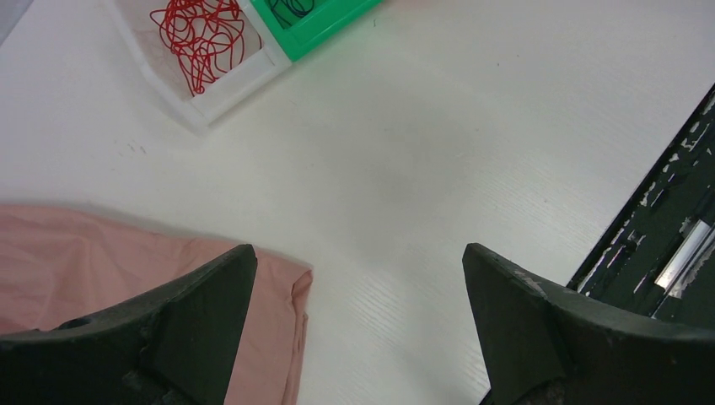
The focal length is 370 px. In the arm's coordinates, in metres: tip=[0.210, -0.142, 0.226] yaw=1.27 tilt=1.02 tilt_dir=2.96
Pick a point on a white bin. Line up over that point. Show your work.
White bin: at (201, 107)
Going straight down, the gripper lands at: (400, 249)
Gap right in the image ≈ -0.194 m
Gap up in the image ≈ 0.143 m
Image right, in the arm's axes = (cos(yaw), sin(yaw)) = (cos(1.27), sin(1.27)) = (0.296, 0.955)
Image up, in the arm's axes = (-sin(yaw), cos(yaw)) = (-0.955, 0.296)
Move = gap right × image right + gap up × image up = -0.194 × (0.296, 0.955) + 0.143 × (-0.955, 0.296) = (-0.194, -0.143) m
Target = tip + move = (0.210, -0.142) + (-0.194, -0.143) = (0.016, -0.285) m
Distance to move = √((-0.194)² + (-0.143)²) = 0.241 m
Lined up before moving (within 0.02 m)? 0.241 ≥ 0.02, so no
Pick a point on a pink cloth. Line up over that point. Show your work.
Pink cloth: at (80, 261)
Going straight down, the gripper lands at: (400, 249)
Gap right in the image ≈ -0.338 m
Gap up in the image ≈ -0.011 m
Image right, in the arm's axes = (cos(yaw), sin(yaw)) = (cos(1.27), sin(1.27)) = (0.296, 0.955)
Image up, in the arm's axes = (-sin(yaw), cos(yaw)) = (-0.955, 0.296)
Move = gap right × image right + gap up × image up = -0.338 × (0.296, 0.955) + (-0.011) × (-0.955, 0.296) = (-0.090, -0.326) m
Target = tip + move = (0.210, -0.142) + (-0.090, -0.326) = (0.120, -0.468) m
Distance to move = √((-0.090)² + (-0.326)²) = 0.338 m
Lined up before moving (within 0.02 m)? 0.338 ≥ 0.02, so no
